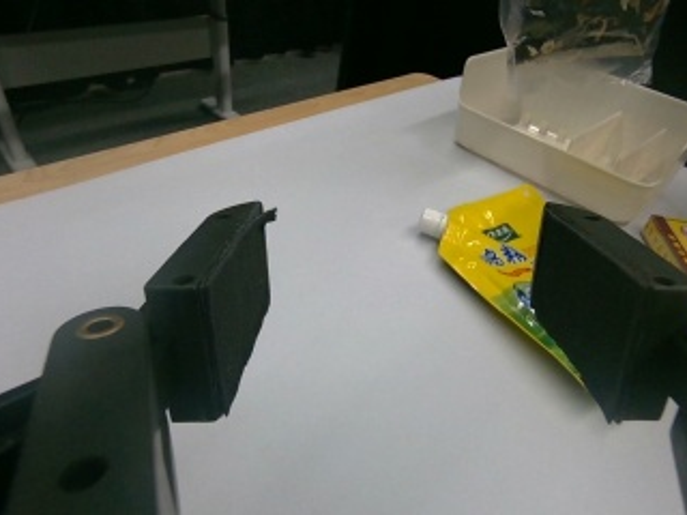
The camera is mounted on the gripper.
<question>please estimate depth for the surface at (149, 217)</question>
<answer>~37.5 cm</answer>
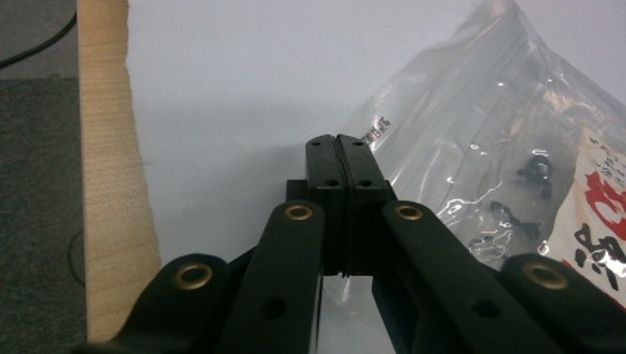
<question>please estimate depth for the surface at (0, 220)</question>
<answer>~65.6 cm</answer>
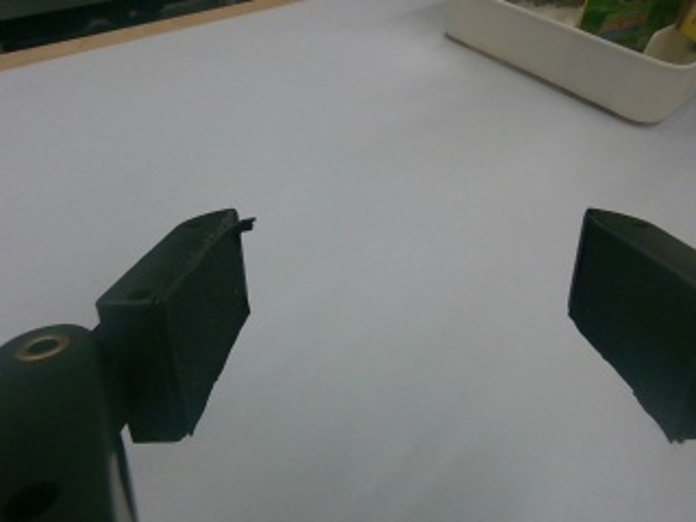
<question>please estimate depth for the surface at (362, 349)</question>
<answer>~20.4 cm</answer>
